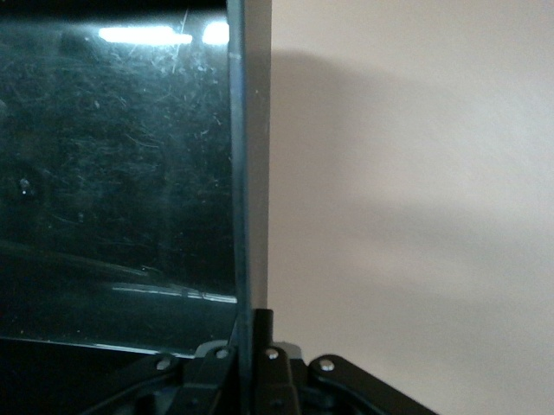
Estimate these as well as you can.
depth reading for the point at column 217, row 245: 20.6 centimeters.
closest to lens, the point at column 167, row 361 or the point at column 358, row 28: The point at column 167, row 361.
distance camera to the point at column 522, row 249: 25.1 centimeters.
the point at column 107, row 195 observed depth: 20.3 centimeters.
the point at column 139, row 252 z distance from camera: 21.1 centimeters.
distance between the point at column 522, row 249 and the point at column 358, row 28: 20.3 centimeters.
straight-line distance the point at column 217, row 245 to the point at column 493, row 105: 21.3 centimeters.
